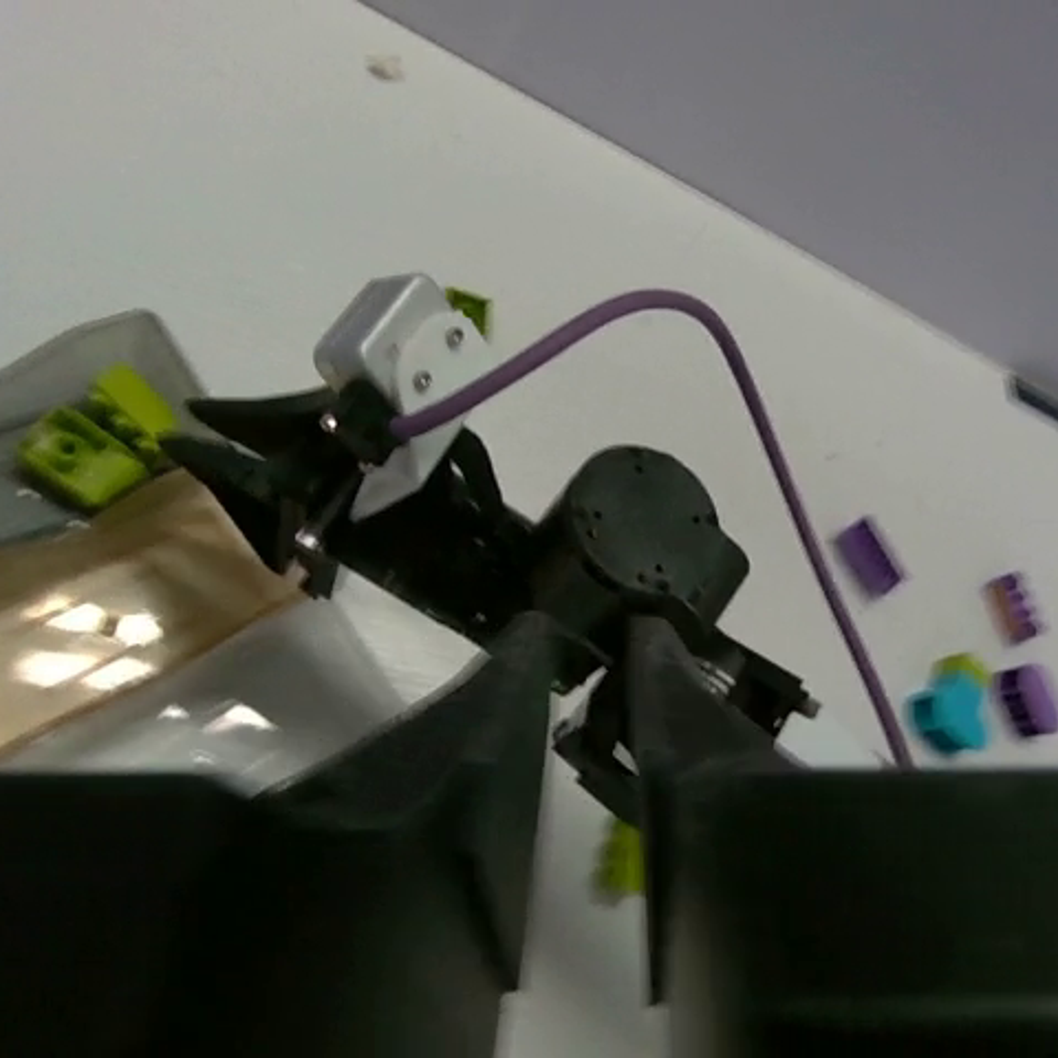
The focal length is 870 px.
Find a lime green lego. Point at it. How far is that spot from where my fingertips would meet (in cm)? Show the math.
Where the fingertips would meet: pixel (591, 635), depth ≈ 14.9 cm
Lime green lego: pixel (69, 452), depth ≈ 42.5 cm
Forward = object depth - fingertip depth = 42.5 - 14.9 = 27.6 cm
Right of the fingertips ≈ -26.9 cm
Down from the fingertips ≈ -5.9 cm
Straight-line distance = √(forward² + right² + down²) = √(27.6² + (-26.9)² + (-5.9)²) = 39.0 cm
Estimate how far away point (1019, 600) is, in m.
0.799
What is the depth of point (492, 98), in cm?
68.1
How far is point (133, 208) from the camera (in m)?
0.500
